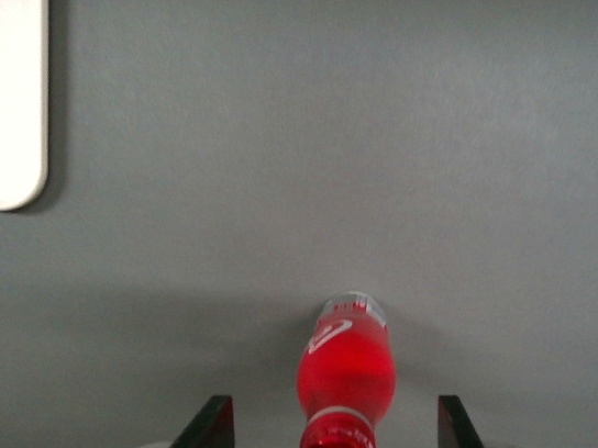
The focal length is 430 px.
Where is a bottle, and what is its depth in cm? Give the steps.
Position in the image: (345, 372)
Edges: (298, 386), (387, 408)
Apparent size = sqrt((387 - 298)^2 + (408 - 386)^2) = 92 px
Physical size ≈ 4.3 cm
Distance = focal length * physical size / apparent size = 430 * 4.3 / 92 = 20.1 cm
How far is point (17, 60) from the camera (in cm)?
30.1
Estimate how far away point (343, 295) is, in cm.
31.9
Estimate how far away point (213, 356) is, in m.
0.330
